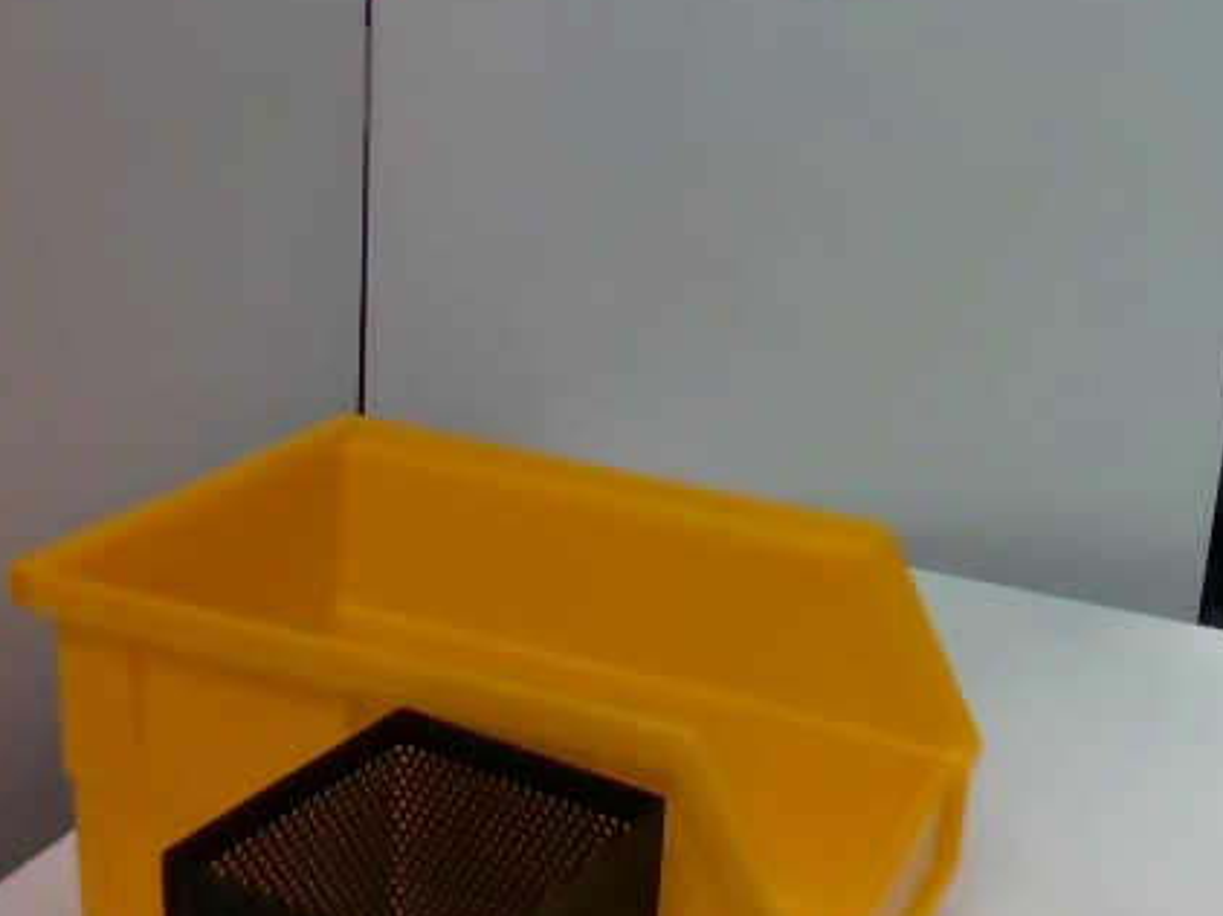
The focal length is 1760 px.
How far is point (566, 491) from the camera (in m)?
0.535
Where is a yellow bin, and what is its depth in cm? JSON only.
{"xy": [725, 653], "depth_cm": 52.5}
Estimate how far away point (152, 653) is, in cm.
43.0
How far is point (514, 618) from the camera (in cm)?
54.6
